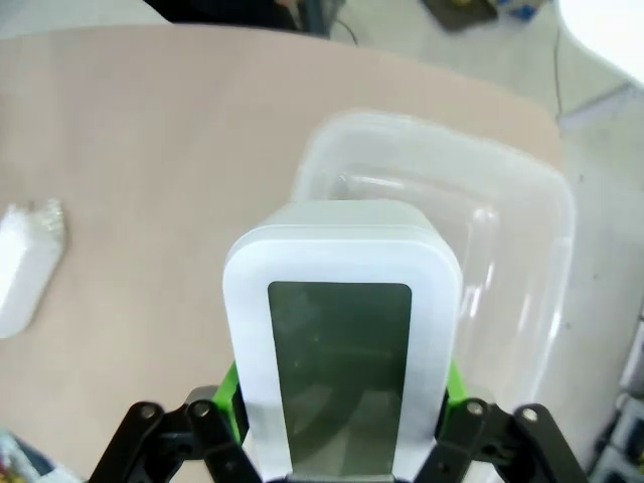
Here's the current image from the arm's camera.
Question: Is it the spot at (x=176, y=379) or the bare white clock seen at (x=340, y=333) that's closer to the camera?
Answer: The bare white clock seen at (x=340, y=333).

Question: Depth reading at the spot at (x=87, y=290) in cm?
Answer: 34.5 centimetres.

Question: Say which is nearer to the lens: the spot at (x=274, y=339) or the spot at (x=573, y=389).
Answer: The spot at (x=274, y=339).

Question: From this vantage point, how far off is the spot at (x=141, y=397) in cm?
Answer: 34.7 centimetres.

